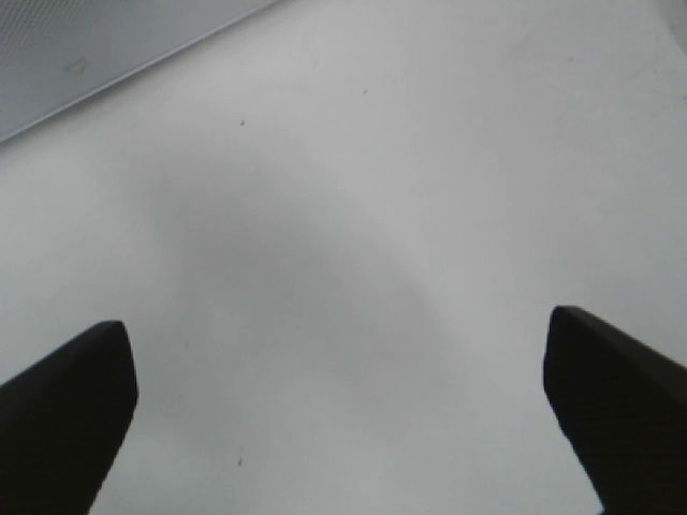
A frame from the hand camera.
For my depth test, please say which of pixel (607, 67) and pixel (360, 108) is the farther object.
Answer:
Pixel (607, 67)
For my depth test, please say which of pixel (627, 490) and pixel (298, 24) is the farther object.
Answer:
Pixel (298, 24)
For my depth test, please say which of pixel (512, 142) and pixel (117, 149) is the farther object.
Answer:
Pixel (512, 142)
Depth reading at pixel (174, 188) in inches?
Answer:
Roughly 10.7 inches
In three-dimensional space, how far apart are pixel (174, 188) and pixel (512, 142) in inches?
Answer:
Roughly 7.9 inches
